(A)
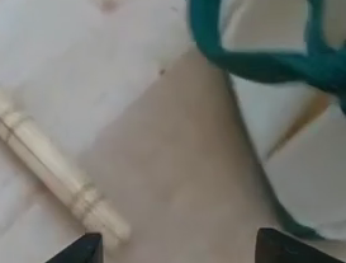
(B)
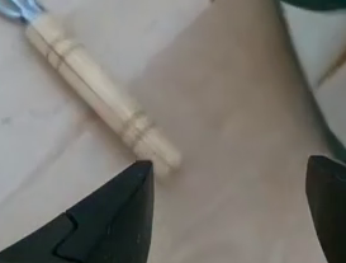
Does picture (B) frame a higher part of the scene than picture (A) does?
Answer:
no
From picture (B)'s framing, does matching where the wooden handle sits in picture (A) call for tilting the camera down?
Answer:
no
